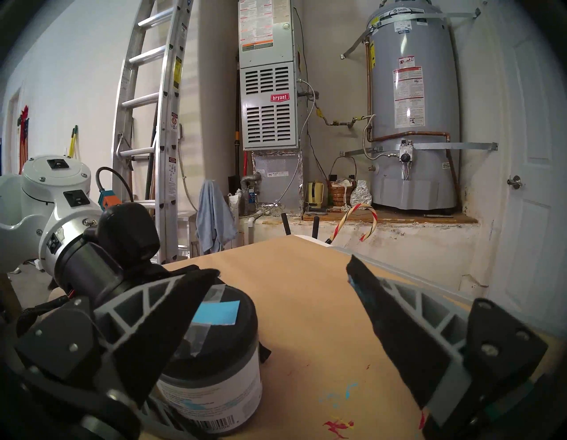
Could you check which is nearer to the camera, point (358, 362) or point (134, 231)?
Point (134, 231).

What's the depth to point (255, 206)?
5.3 feet.

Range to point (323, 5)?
5.6 feet.

